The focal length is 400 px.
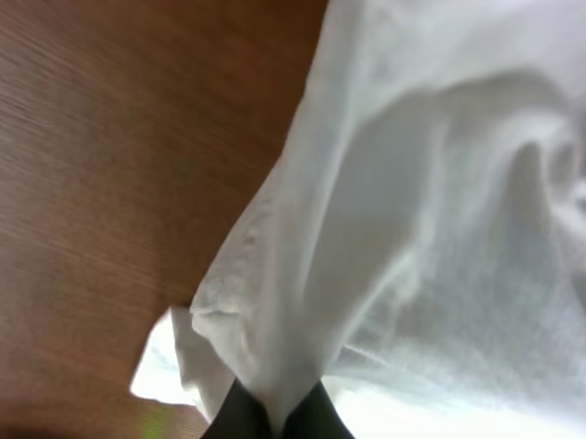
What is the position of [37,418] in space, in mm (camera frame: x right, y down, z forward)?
(-136, 106, 207)

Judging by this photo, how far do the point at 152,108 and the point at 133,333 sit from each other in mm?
107

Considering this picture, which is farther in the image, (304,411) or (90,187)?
(90,187)

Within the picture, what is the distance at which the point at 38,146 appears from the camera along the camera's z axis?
0.15 metres

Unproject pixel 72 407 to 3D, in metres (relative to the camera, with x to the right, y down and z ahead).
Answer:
(-0.116, 0.099, 0.205)

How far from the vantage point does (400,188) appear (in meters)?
0.16

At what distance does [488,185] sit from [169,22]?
0.447 ft

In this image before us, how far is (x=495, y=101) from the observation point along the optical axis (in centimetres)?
15.4

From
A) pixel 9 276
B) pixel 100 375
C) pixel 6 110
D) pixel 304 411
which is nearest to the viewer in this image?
pixel 304 411

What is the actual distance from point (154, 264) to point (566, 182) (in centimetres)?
17.8

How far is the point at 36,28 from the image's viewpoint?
130mm

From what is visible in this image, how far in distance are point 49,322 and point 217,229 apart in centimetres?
9.3

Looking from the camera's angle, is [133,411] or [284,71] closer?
[284,71]

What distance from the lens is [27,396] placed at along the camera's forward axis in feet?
0.65

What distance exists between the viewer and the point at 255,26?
136mm

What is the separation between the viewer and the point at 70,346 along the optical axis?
188 millimetres

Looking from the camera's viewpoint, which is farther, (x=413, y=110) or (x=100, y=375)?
(x=100, y=375)

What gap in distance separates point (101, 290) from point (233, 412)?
0.14 meters

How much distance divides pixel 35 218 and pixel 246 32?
0.11 m

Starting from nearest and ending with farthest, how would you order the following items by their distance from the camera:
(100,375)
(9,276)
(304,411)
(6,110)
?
(304,411) < (6,110) < (9,276) < (100,375)

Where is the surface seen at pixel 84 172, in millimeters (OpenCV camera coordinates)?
(-81, -18, 152)

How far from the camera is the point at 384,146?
0.502 ft

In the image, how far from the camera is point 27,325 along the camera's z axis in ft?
0.59
